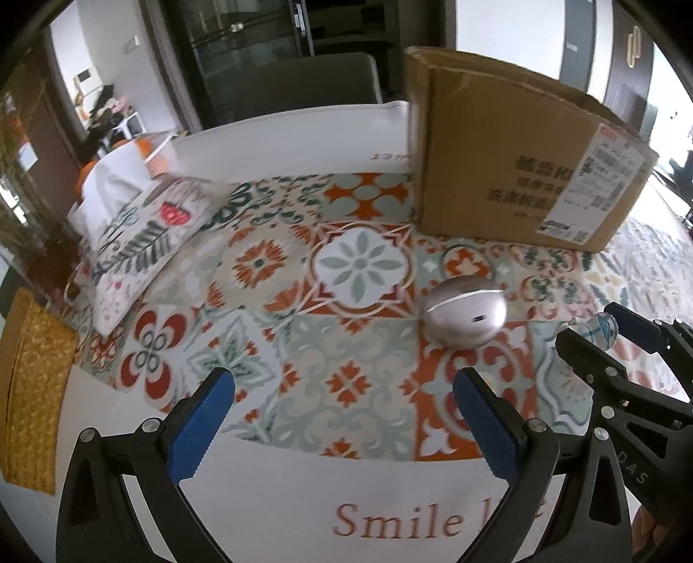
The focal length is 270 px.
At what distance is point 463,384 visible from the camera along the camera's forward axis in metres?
0.100

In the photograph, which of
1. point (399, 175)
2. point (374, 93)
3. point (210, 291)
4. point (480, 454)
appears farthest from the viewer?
point (374, 93)

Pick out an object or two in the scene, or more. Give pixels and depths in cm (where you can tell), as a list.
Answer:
- chair (303, 82): 46.3 cm
- woven yellow mat (30, 399)
- floral cushion (143, 237): 21.2 cm

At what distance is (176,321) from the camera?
0.211 m

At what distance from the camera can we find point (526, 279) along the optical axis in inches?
7.70

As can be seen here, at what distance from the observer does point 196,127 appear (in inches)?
49.17

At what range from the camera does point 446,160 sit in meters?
0.161

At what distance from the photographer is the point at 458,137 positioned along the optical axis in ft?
0.468

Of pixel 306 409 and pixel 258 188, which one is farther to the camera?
pixel 258 188

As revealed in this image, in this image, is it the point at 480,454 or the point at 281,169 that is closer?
the point at 480,454

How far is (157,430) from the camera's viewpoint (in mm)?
61

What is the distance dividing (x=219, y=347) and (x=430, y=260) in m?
0.188

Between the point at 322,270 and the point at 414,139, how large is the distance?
0.482 feet

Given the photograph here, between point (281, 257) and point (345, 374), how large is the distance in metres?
0.121

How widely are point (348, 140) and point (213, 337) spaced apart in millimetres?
330

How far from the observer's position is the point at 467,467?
12.9 cm

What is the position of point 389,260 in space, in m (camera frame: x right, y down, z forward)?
(0.039, -0.029, 0.221)

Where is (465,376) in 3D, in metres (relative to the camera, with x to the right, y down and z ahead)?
(0.050, 0.034, 0.099)
